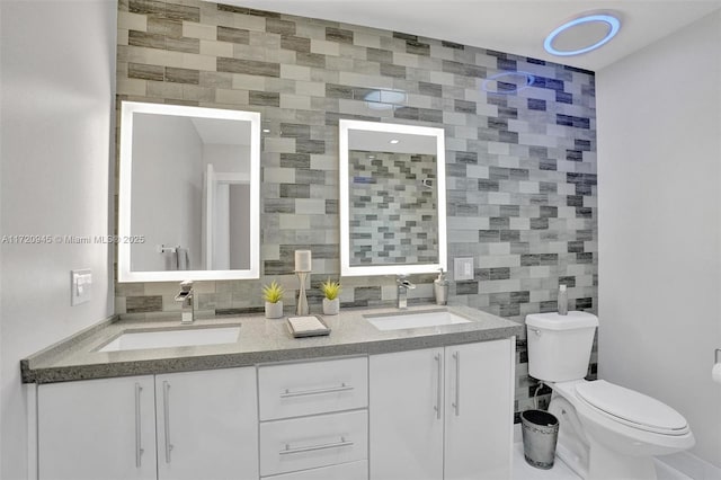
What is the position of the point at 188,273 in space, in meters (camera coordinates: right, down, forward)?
(-0.86, 0.17, 1.65)

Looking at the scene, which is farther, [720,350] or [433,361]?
[720,350]

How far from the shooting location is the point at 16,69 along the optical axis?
96 cm

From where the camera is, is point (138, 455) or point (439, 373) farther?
point (439, 373)

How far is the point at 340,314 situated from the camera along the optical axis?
68.2 inches

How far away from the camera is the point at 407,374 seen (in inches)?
52.9

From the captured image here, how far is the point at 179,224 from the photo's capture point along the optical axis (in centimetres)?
166

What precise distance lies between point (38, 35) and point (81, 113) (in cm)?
30

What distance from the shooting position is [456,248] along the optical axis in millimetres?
2051

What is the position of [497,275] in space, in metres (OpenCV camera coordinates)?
(0.89, 0.23, 2.14)

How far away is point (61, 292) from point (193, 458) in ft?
2.42

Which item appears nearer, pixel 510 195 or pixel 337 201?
pixel 337 201

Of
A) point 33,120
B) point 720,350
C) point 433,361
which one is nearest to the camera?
point 33,120

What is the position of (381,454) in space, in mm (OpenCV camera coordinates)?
(82, 845, 1302)

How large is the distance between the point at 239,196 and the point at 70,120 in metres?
0.70

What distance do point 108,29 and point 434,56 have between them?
169 centimetres

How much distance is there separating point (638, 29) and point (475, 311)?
73.9 inches

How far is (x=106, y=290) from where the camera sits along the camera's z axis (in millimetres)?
1501

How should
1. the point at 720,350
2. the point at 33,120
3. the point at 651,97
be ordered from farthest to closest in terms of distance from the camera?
the point at 651,97, the point at 720,350, the point at 33,120

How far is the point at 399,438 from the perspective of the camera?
4.36ft

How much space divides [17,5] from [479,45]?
7.01 feet

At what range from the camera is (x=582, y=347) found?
2051 millimetres

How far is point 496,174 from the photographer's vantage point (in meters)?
2.14
